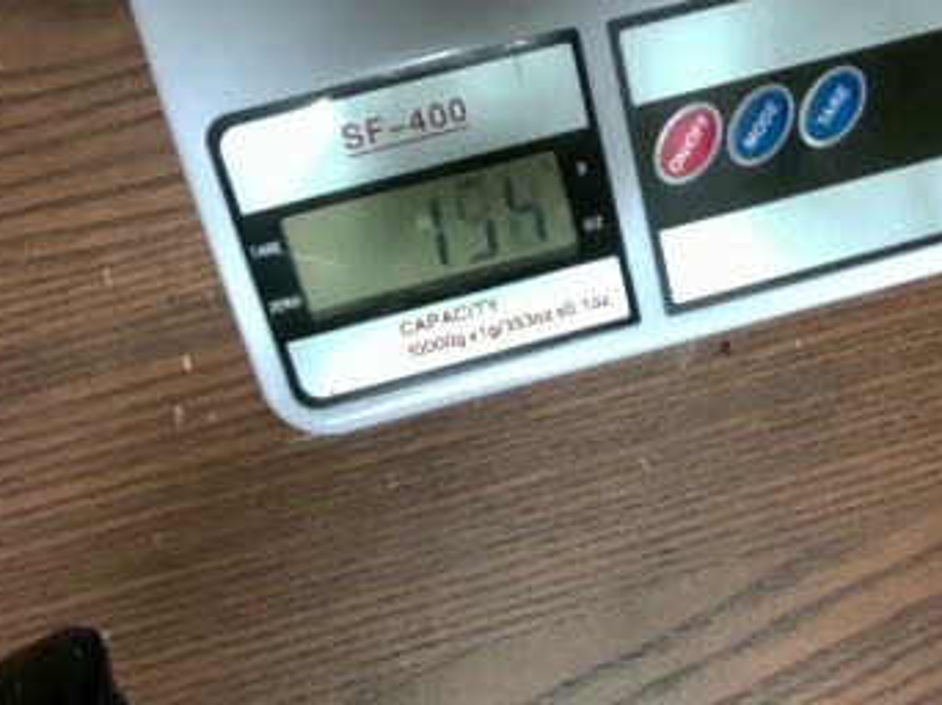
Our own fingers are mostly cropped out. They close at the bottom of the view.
* **TCP lateral offset to the scale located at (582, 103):** Right 0.5 cm.
* **fingertip plane to the scale:** 9.6 cm.
* **the display gripper-relative location:** Left 2.3 cm; up 2.1 cm; forward 8.8 cm.
* **up/down move to align with the scale (tool frame):** Up 4.4 cm.
